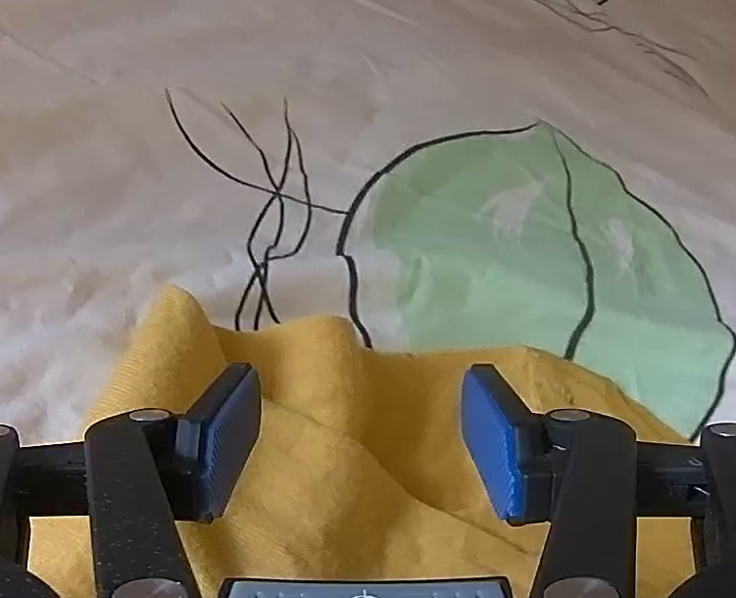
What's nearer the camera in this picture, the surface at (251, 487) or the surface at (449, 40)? the surface at (251, 487)
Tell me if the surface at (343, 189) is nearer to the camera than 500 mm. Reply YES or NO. YES
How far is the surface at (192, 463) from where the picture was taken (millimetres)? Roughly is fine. It's 107 mm away.
